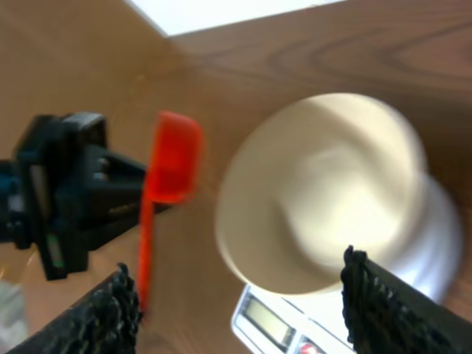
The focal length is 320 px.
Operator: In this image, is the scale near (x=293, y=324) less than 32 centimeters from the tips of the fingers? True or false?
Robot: true
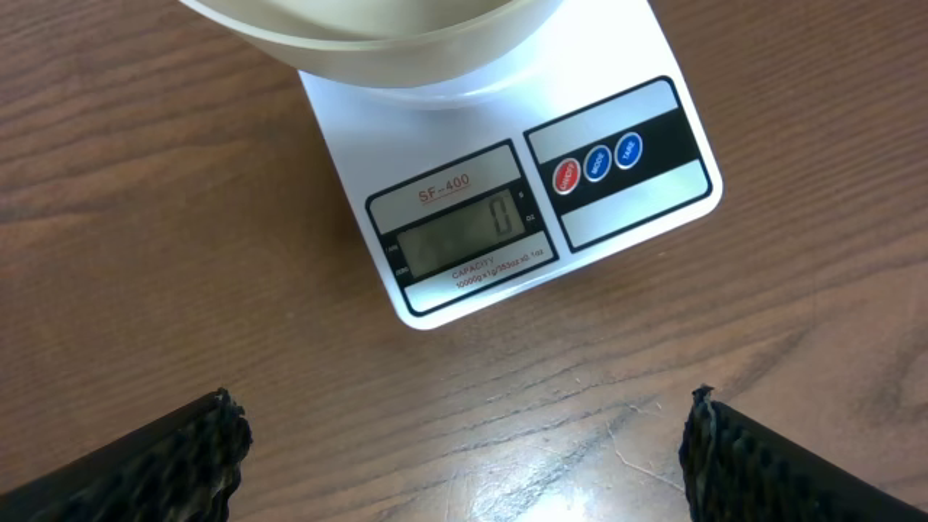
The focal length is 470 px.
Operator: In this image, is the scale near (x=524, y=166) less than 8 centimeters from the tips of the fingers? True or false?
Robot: false
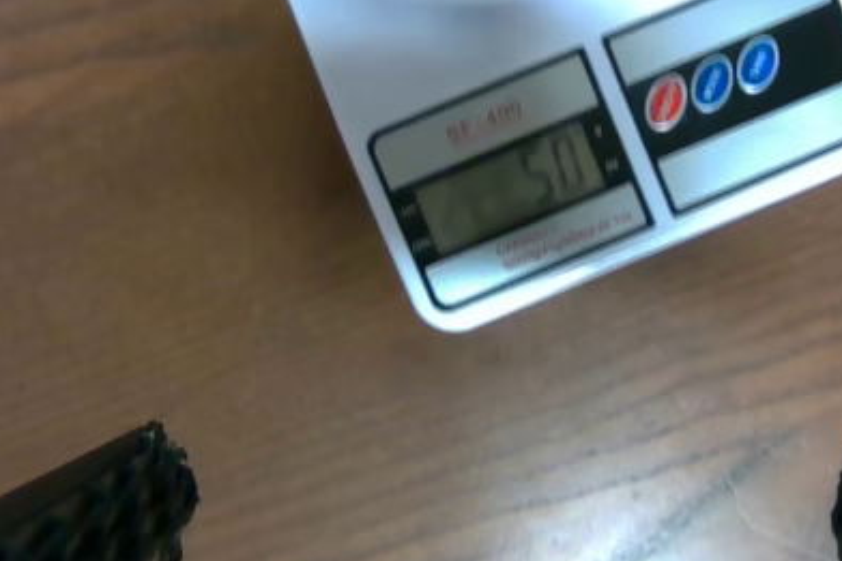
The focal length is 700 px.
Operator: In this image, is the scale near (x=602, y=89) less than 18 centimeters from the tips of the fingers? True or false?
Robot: true
